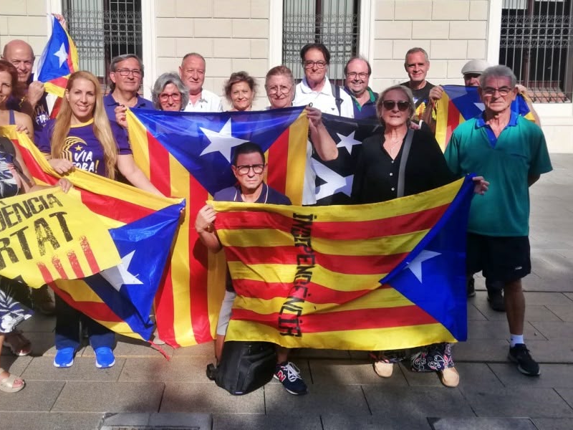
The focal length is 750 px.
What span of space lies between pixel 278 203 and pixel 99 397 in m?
1.48

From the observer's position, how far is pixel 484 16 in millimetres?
14630

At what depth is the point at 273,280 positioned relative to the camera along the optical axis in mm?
4211

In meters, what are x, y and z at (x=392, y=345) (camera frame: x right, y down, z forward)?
(0.61, 0.75, 4.32)

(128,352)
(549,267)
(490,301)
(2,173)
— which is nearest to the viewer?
(2,173)

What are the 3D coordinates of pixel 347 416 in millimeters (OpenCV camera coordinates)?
(320, 1054, 3948)

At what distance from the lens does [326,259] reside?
4.25 metres

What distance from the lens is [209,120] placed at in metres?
5.12

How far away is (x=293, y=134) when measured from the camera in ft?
16.9

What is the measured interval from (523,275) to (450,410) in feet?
3.64

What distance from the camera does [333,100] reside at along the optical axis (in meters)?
5.80

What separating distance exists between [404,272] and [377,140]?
828 mm

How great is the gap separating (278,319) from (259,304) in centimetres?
14

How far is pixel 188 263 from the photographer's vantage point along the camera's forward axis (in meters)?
4.83

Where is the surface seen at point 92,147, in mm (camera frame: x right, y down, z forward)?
(-1186, -410, 4549)

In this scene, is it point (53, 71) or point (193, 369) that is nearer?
point (193, 369)

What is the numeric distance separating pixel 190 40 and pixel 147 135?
9.66m

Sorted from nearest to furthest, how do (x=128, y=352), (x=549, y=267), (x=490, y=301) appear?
1. (x=128, y=352)
2. (x=490, y=301)
3. (x=549, y=267)

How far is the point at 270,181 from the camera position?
516 cm

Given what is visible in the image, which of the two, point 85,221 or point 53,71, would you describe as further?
point 53,71

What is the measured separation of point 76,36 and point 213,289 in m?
11.4

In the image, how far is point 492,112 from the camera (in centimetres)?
470

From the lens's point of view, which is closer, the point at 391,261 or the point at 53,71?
the point at 391,261
